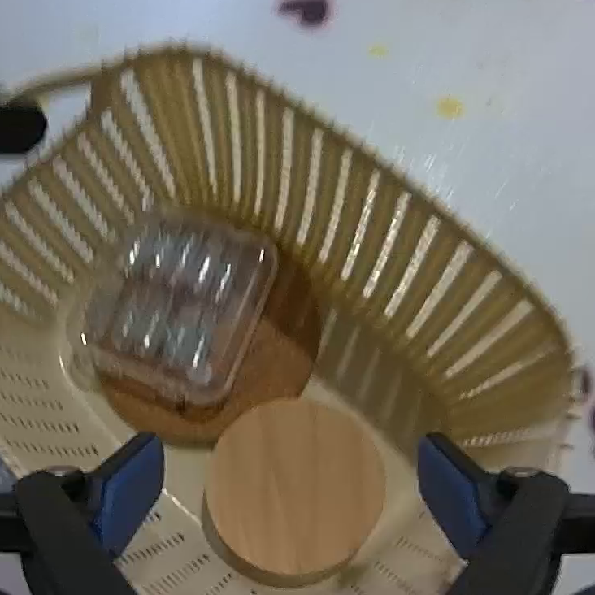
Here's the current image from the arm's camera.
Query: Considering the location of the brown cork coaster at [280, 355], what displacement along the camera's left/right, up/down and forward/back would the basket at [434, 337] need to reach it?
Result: left: 2.3 inches, then down: 0.3 inches, then forward: 0.9 inches
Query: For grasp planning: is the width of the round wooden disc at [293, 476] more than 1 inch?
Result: yes
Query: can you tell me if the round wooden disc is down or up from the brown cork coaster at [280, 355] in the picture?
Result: down
